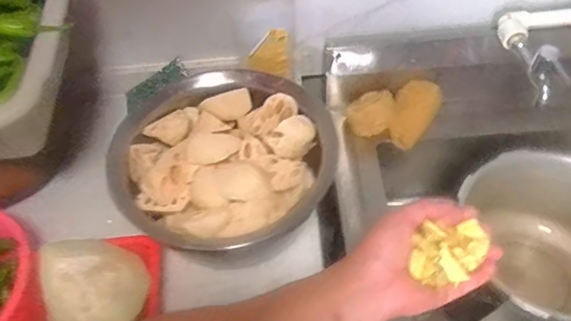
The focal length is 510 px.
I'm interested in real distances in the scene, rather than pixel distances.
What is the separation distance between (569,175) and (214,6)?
0.758m

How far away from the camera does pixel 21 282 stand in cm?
61.0

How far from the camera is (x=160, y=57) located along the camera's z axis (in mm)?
1115

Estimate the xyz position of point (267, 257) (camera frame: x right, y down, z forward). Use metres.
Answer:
(-0.025, 0.132, 0.677)

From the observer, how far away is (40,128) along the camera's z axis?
24.62 inches

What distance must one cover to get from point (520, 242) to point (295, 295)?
2.183ft

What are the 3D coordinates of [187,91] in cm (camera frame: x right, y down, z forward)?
(-14.5, -10.2, 74.7)

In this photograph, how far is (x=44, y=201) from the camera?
2.552ft

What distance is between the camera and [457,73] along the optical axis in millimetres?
947

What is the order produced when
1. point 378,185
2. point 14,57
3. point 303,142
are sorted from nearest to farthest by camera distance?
1. point 14,57
2. point 303,142
3. point 378,185

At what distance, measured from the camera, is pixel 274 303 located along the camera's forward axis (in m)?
0.416

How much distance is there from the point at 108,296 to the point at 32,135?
22.7 cm

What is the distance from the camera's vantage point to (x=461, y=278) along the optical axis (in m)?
0.488

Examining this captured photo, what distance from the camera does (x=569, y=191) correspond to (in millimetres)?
860

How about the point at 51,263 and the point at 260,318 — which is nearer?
the point at 260,318

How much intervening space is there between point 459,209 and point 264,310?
8.73 inches

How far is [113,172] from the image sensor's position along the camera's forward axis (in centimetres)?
68.5

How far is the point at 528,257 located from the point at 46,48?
33.81 inches

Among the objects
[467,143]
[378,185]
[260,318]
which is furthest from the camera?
[467,143]

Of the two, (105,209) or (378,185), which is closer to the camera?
(105,209)

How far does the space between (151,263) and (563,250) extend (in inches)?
27.99

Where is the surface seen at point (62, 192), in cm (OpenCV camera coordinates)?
(-34.9, 5.1, 77.8)

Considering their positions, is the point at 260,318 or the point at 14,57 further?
the point at 14,57
